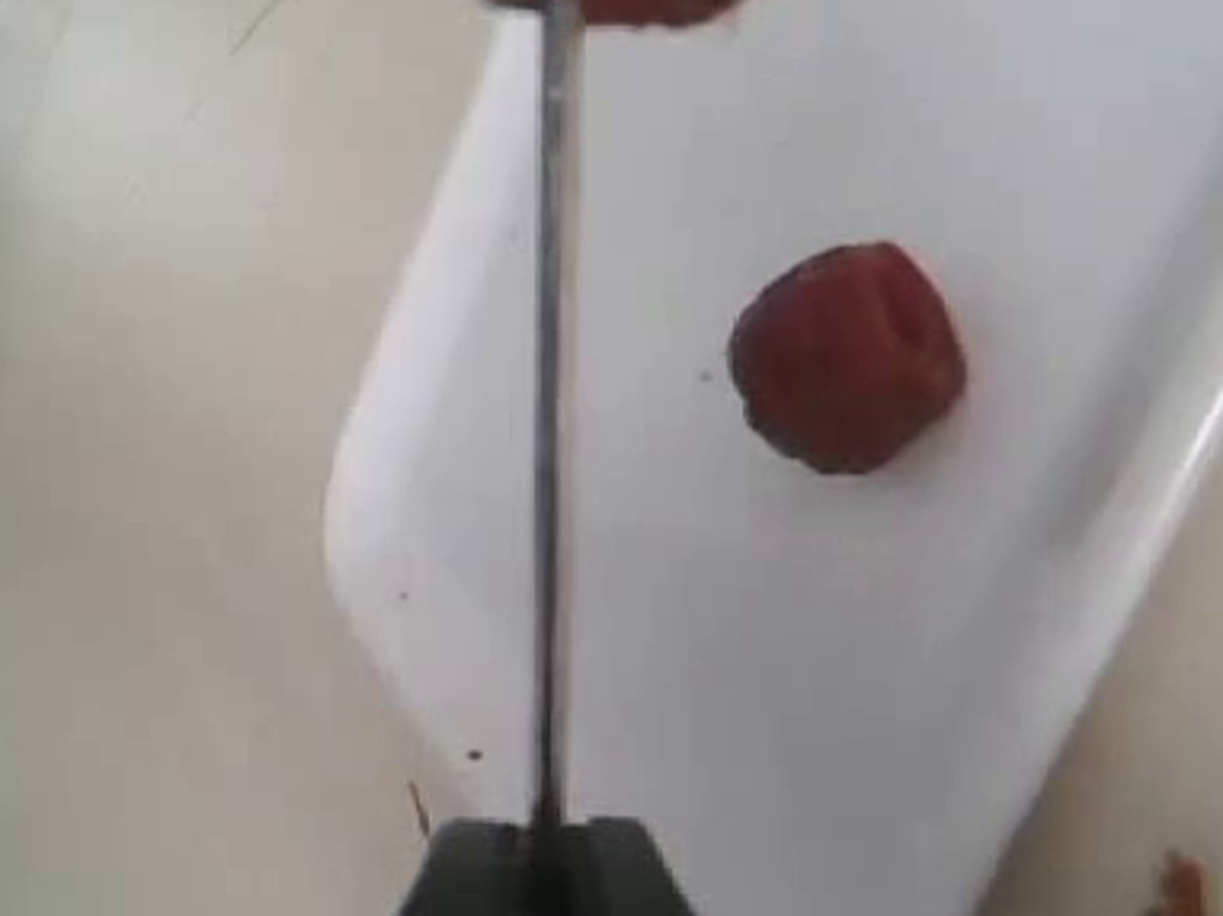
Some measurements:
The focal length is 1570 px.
<question>is the date thinner than 0.06 m across
A. No
B. Yes</question>
<answer>B</answer>
<question>From this vantage point, how far off is the date?
A. 0.113 m
B. 0.176 m</question>
<answer>B</answer>
